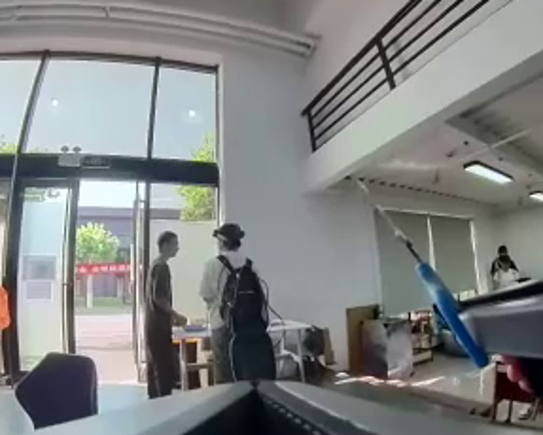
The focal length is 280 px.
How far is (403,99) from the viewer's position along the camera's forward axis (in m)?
2.470

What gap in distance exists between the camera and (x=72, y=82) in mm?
3215

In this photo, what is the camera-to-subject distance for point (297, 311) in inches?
140.10

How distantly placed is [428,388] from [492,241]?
4.081 metres

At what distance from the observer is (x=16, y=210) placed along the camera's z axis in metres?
2.572

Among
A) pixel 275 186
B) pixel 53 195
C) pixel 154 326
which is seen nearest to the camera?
pixel 154 326

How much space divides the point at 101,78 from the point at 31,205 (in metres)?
1.967

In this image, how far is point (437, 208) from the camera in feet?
17.406

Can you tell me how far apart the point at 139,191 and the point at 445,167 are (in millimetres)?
4262

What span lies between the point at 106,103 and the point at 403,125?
11.679 feet

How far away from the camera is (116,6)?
3.069m

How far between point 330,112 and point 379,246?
2220 mm

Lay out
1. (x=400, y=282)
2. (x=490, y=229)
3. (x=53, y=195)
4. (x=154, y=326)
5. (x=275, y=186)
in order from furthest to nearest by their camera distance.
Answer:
(x=490, y=229) → (x=400, y=282) → (x=275, y=186) → (x=53, y=195) → (x=154, y=326)

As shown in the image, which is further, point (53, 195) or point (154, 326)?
point (53, 195)

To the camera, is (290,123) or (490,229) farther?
(490,229)

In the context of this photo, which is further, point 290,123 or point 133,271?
point 290,123

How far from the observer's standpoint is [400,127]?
2.516m

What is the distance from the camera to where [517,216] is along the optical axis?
4.838m

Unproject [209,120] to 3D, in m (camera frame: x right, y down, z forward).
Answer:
(-0.876, -1.399, 3.932)

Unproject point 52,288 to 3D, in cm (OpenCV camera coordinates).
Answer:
(-244.1, 75.3, 261.0)

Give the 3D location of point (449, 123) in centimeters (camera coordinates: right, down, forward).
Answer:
(165.7, -89.6, 241.0)

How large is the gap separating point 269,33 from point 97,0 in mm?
2491

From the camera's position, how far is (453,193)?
511.9 cm
